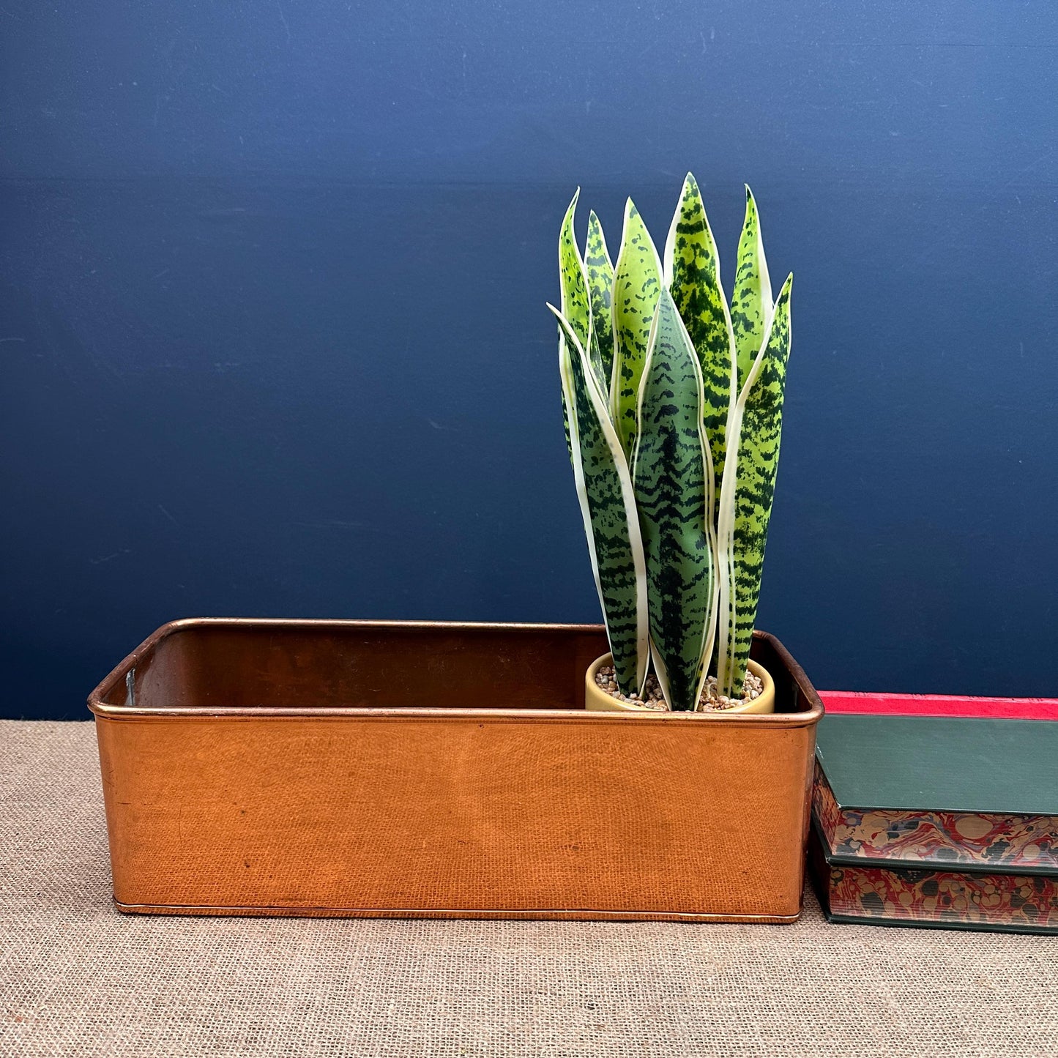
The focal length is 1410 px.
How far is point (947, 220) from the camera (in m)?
0.93
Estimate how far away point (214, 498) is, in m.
1.00
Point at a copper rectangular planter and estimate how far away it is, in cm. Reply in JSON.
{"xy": [438, 777], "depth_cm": 71.3}
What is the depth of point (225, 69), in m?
0.93
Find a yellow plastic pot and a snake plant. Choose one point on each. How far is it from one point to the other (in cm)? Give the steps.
Yellow plastic pot: pixel (622, 706), depth ≈ 74.5 cm
Snake plant: pixel (675, 440), depth ≈ 70.4 cm
Offset in the image plane ≈ 14.0 cm
Depth offset = 74.5 − 70.4 = 4.1 cm
Total distance = √(offset in the image plane² + depth offset²) = √(14.0² + 4.1²) = 14.6 cm
